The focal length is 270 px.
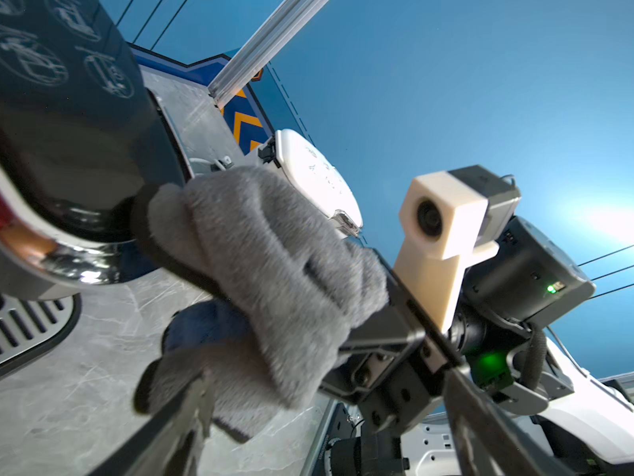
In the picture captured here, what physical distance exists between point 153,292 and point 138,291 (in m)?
0.018

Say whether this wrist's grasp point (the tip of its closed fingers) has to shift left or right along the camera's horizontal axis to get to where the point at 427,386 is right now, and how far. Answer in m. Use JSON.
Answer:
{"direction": "right", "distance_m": 0.055}

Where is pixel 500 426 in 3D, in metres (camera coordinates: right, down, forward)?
(0.049, 0.047, 0.068)

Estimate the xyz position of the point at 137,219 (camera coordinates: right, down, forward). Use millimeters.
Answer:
(-77, -7, 119)

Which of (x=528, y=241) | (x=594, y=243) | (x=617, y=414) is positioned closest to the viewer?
(x=528, y=241)

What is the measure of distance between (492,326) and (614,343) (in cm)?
61.1

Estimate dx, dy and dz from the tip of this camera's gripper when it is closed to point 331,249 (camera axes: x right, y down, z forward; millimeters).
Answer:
(1, -44, 18)

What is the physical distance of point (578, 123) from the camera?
0.480 meters

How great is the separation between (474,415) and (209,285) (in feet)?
0.342

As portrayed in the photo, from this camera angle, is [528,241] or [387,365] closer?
[387,365]

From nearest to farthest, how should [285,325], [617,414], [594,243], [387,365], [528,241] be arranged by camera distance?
[285,325], [387,365], [528,241], [617,414], [594,243]

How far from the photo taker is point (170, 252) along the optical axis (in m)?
0.115

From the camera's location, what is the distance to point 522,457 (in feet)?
0.198

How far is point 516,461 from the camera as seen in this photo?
6.2 centimetres

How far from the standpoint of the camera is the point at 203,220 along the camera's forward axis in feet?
0.352

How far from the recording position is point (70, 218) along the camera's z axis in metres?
0.111

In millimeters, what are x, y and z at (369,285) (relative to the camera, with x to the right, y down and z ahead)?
(25, 21, 125)

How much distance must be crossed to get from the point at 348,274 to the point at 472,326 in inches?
6.26

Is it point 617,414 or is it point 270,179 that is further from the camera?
point 617,414

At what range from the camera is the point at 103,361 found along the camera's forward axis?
0.961 feet

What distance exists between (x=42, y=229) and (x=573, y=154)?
2.418 feet

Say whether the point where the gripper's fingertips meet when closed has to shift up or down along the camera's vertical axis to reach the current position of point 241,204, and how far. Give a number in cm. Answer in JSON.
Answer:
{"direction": "up", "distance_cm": 6.1}

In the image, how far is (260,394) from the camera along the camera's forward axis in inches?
4.16

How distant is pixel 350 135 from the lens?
0.639 m

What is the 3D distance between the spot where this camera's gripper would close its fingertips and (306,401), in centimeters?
1.8

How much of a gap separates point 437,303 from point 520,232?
3.82 inches

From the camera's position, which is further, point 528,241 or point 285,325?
point 528,241
